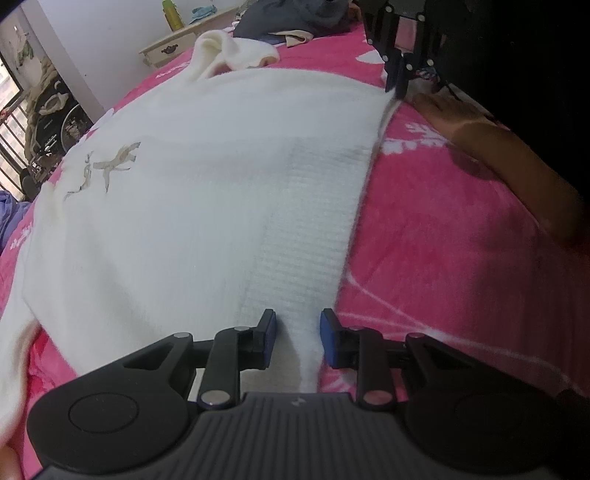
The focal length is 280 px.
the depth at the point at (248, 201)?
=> 19.5 cm.
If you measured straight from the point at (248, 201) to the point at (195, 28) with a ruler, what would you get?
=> approx 150.3 cm
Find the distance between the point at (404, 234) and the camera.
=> Somewhere near 15.8 cm.
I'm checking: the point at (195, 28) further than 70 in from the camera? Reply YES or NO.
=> NO.
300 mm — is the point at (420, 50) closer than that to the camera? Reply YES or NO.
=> YES.
